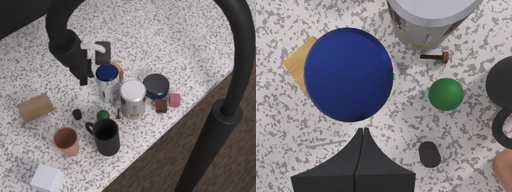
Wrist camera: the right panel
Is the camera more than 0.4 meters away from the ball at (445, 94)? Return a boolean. false
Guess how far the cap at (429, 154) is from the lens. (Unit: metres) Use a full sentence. The picture puts the cap at (429, 154) at a depth of 0.210 meters.
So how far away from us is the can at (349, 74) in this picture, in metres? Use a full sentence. The distance between the lens and the can at (349, 74) is 0.114 meters.
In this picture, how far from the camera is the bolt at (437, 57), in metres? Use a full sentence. The depth of the bolt at (437, 57) is 0.214 meters.
